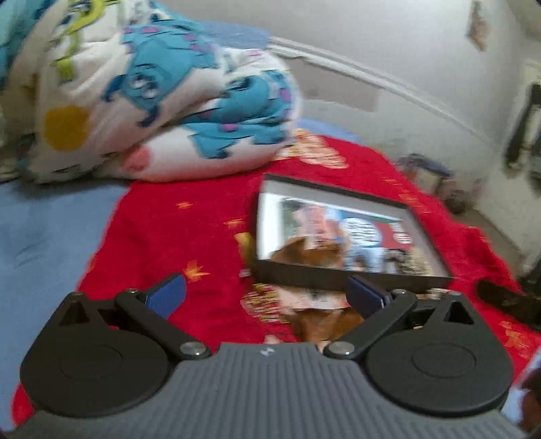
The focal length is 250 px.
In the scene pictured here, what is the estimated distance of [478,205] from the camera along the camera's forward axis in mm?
2329

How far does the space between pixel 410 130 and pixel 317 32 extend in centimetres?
95.4

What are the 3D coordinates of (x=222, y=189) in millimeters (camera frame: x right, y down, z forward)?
(-88, -55, 457)

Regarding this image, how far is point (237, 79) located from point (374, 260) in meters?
0.449

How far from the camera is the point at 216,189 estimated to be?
0.452 metres

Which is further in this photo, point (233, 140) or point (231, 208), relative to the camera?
point (233, 140)

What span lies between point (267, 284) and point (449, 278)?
11.31 inches

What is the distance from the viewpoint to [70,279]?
0.232 m

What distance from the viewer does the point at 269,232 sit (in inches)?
15.12

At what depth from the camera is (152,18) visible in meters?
0.440

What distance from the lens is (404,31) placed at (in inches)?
42.31

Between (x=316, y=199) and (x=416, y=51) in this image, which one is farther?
(x=416, y=51)

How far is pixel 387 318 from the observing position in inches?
2.90

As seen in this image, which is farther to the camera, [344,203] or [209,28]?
[209,28]

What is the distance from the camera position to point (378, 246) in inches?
16.14

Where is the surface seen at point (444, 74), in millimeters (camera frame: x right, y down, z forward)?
(1268, -1042, 1295)

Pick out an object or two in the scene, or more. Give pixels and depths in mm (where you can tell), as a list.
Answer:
- box (339, 280): 307 mm
- blue sheet (43, 229)

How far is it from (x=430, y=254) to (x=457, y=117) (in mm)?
1913
